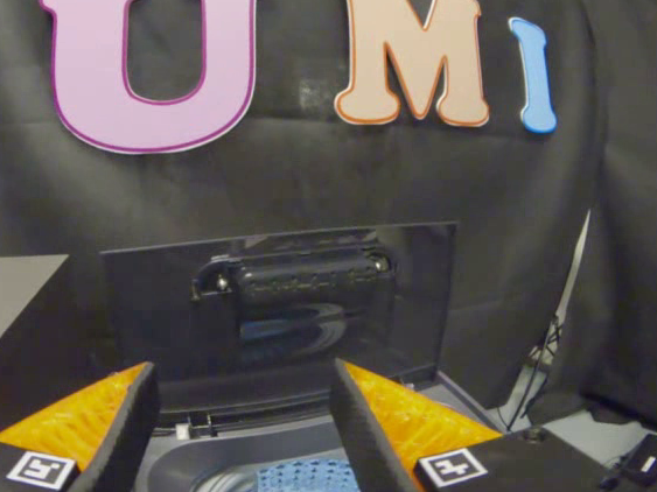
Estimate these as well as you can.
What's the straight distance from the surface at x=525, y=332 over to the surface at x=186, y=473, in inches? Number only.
33.4

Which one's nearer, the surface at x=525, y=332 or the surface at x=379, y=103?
surface at x=379, y=103

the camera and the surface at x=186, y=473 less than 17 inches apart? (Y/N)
Y.

